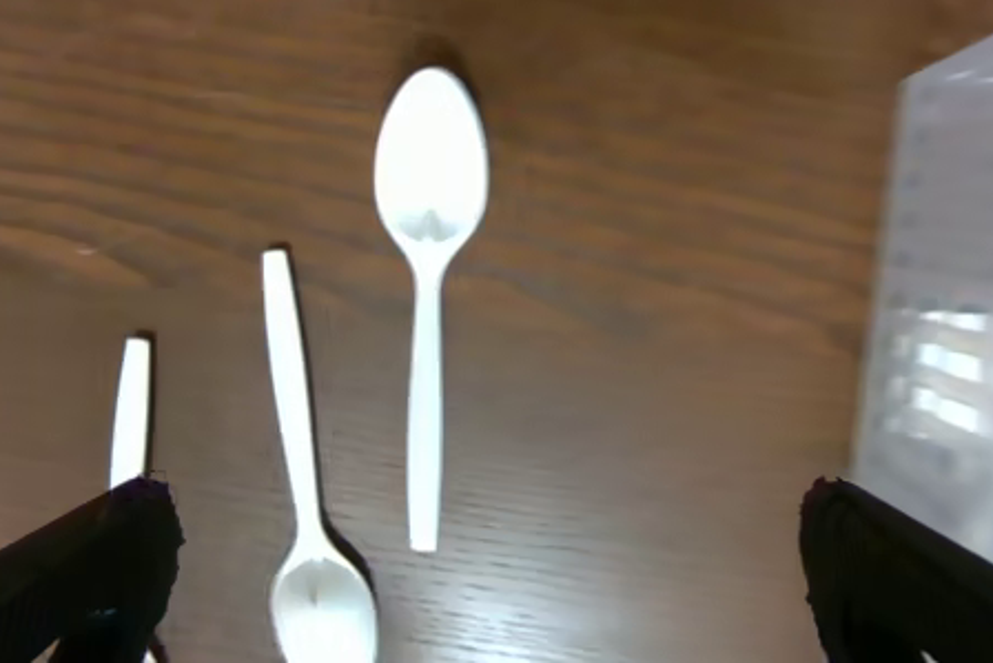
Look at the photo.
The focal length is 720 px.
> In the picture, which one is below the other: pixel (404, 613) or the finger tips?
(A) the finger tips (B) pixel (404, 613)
B
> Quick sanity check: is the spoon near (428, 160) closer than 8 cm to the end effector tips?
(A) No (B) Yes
A
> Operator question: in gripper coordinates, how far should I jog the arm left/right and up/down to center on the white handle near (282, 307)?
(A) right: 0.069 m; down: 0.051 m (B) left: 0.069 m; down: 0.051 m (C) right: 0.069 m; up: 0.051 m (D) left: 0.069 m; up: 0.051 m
B
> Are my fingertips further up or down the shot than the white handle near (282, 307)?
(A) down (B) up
A
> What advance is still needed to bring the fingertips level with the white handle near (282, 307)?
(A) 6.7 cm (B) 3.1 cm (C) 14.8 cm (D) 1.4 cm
C
